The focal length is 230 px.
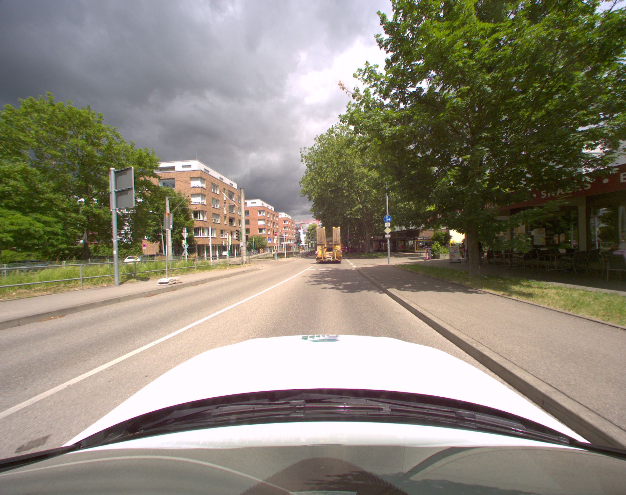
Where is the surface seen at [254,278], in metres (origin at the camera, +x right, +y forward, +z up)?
(-3.32, 12.32, -1.65)

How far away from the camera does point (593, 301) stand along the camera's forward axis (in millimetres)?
5166

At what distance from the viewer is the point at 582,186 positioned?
25.3 feet

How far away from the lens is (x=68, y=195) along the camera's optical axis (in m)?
18.3

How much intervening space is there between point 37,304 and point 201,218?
3619 centimetres

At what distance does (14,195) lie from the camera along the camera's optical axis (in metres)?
15.7

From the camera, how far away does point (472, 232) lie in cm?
888

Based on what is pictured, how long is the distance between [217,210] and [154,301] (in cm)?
4089

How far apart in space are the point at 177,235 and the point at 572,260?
38.2 m

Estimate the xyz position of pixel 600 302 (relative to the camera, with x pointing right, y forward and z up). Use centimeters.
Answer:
(592, 489, -117)

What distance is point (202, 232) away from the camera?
40005 millimetres

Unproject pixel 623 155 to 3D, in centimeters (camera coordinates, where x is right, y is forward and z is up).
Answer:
(876, 670, 255)

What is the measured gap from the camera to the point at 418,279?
9.44 metres

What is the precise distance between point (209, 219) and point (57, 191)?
2408 cm

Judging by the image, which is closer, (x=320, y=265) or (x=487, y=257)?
(x=487, y=257)

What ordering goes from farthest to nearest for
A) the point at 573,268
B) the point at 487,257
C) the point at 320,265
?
the point at 320,265 → the point at 487,257 → the point at 573,268

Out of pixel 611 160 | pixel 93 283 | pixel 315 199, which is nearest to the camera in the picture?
pixel 611 160

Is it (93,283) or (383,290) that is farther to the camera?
(93,283)

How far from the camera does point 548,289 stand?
676cm

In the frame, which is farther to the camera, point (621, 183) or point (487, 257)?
point (487, 257)

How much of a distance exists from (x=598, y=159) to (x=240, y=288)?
12.1 meters

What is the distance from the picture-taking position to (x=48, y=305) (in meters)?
5.87

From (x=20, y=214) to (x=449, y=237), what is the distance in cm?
3228
